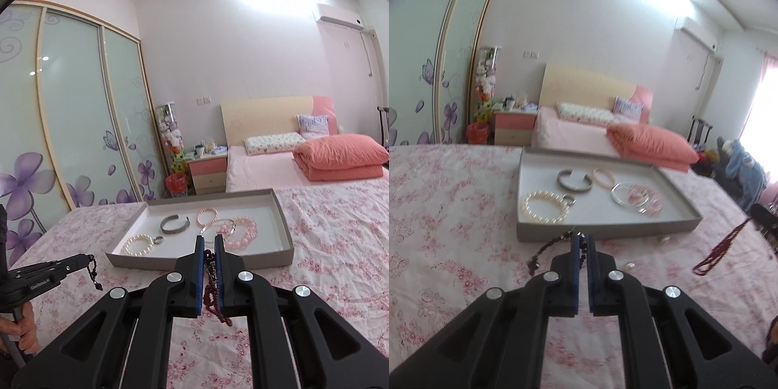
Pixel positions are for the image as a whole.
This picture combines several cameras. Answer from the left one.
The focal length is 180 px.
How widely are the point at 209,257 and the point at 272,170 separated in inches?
54.18

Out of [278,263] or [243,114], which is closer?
[278,263]

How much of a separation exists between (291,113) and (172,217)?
2.111 meters

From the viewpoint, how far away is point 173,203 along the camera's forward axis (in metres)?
0.467

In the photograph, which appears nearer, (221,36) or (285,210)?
(285,210)

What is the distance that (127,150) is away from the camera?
1.685 m

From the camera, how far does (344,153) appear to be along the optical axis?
86.9 cm

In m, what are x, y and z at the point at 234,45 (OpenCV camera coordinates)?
(0.444, -1.824, 1.668)

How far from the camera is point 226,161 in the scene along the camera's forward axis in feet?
6.554

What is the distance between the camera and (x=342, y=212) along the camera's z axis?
29.3 centimetres

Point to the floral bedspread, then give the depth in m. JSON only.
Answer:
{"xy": [359, 254], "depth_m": 0.191}

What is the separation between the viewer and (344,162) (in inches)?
34.28

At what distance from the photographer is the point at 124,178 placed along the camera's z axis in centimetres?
165.0

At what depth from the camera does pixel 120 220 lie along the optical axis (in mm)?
495

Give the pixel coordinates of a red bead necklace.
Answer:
(212, 296)

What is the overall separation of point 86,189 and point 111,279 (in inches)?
43.91

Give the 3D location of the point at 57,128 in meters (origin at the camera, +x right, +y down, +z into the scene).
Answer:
(-0.918, -0.427, 0.916)

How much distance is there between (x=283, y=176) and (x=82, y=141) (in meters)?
1.499

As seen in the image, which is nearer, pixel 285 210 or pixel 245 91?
pixel 285 210
